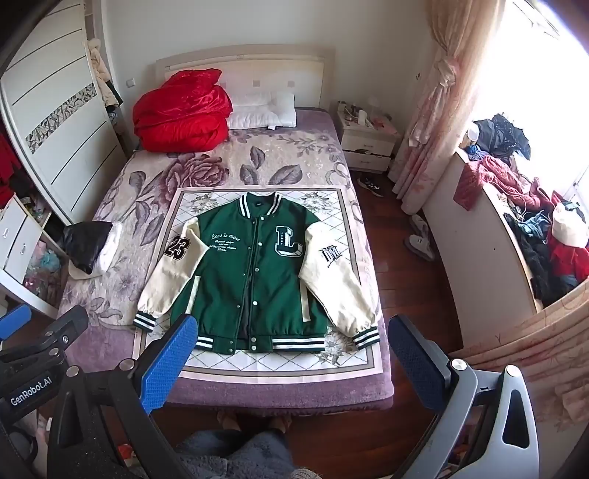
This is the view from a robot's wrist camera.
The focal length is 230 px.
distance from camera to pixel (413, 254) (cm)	150
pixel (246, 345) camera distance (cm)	74
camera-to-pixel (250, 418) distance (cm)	99
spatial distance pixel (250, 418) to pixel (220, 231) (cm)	100
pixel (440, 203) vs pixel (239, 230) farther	pixel (440, 203)
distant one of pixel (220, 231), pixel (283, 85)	pixel (283, 85)
